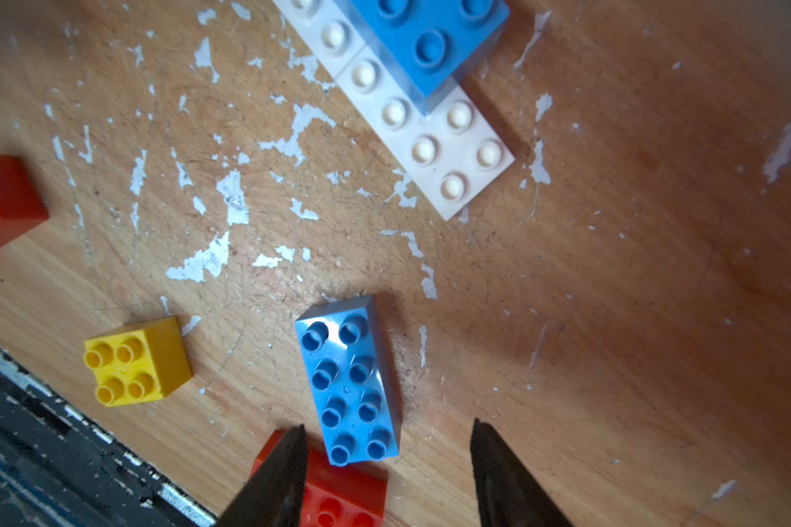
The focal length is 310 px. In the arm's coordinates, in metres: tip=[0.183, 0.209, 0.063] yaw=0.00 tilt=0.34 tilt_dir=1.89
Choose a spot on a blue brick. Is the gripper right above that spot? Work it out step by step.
Blue brick: pixel (352, 383)
Going straight down, the gripper lands at: (404, 364)
Gap right in the image ≈ -0.020 m
Gap up in the image ≈ 0.001 m
Image right, in the arm's axes = (cos(yaw), sin(yaw)) = (cos(0.00), sin(0.00)) = (1.000, 0.000)
Image up, in the arm's axes = (-sin(yaw), cos(yaw)) = (0.000, 1.000)
Move = gap right × image right + gap up × image up = -0.020 × (1.000, 0.000) + 0.001 × (0.000, 1.000) = (-0.020, 0.001) m
Goal = tip + move = (0.183, 0.209) + (-0.020, 0.001) = (0.163, 0.210) m
Length of the move = √((-0.020)² + 0.001²) = 0.02002 m
Lined up (within 0.02 m)? 0.02002 ≥ 0.02, so no
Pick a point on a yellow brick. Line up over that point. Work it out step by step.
Yellow brick: pixel (138, 360)
Going straight down, the gripper lands at: (404, 364)
Gap right in the image ≈ -0.120 m
Gap up in the image ≈ 0.004 m
Image right, in the arm's axes = (cos(yaw), sin(yaw)) = (cos(0.00), sin(0.00)) = (1.000, 0.000)
Image up, in the arm's axes = (-sin(yaw), cos(yaw)) = (0.000, 1.000)
Move = gap right × image right + gap up × image up = -0.120 × (1.000, 0.000) + 0.004 × (0.000, 1.000) = (-0.120, 0.004) m
Goal = tip + move = (0.183, 0.209) + (-0.120, 0.004) = (0.063, 0.213) m
Length of the move = √((-0.120)² + 0.004²) = 0.120 m
Lined up before the move (within 0.02 m)? 0.120 ≥ 0.02, so no
